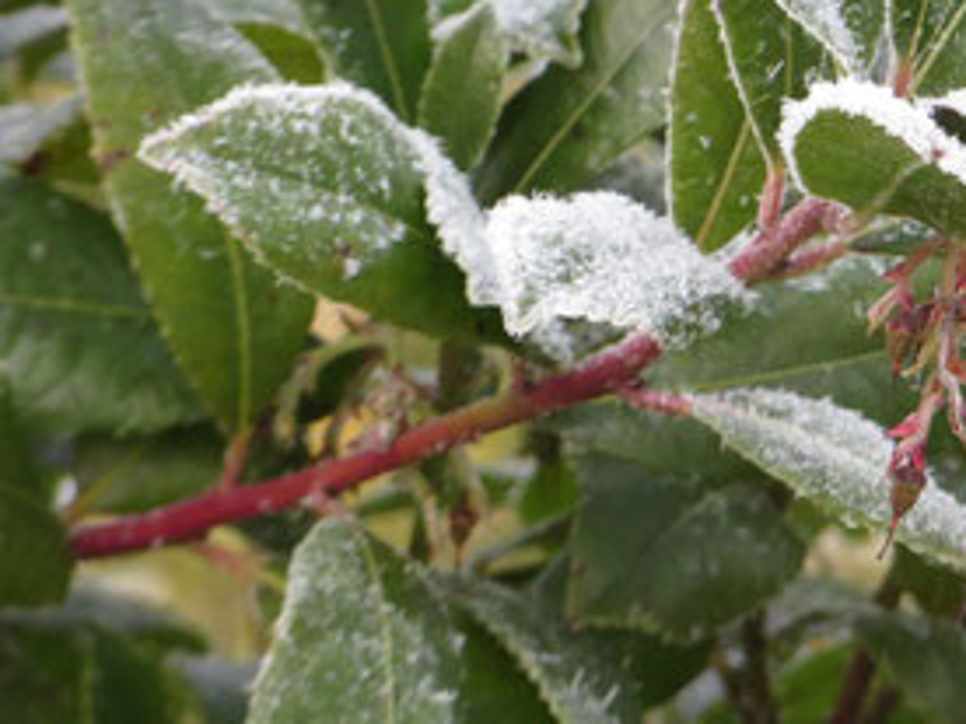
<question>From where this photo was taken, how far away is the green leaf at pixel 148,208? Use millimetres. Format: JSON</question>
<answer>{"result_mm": 443}</answer>
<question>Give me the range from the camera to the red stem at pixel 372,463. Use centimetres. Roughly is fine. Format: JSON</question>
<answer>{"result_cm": 43}</answer>
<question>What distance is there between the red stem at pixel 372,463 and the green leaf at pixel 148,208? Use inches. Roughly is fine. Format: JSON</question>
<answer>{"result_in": 2}</answer>
